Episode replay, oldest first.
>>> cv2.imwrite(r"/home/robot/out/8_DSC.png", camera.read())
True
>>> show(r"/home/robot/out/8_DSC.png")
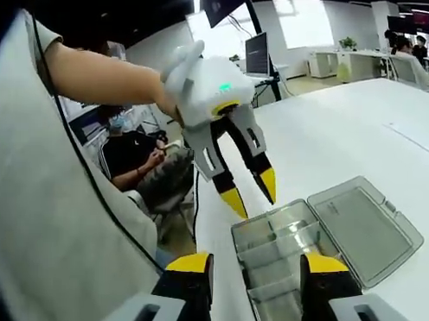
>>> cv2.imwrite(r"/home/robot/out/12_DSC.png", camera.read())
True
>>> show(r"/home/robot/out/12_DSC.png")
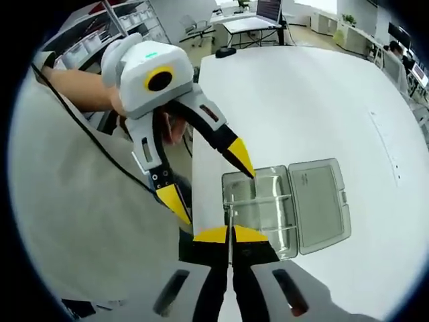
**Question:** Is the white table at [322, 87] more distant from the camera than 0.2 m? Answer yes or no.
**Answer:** Yes.

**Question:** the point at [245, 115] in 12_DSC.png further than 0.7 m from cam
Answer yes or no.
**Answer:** No.

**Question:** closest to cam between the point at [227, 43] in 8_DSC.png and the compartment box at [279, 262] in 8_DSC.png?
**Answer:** The compartment box at [279, 262] in 8_DSC.png.

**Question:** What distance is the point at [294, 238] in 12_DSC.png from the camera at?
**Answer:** Around 0.196 m.

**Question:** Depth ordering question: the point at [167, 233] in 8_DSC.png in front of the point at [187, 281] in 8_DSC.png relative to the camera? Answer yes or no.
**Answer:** No.

